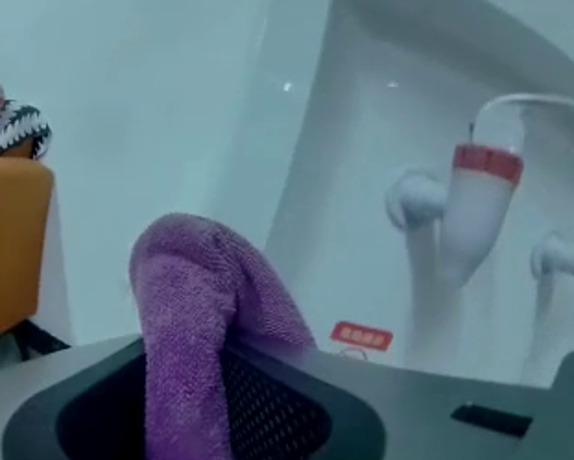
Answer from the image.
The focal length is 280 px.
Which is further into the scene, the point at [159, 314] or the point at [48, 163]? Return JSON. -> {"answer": "point at [48, 163]"}
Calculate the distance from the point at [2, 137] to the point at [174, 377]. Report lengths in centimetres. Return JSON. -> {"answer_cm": 59.0}
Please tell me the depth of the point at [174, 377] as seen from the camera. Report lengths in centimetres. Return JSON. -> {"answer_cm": 8.8}
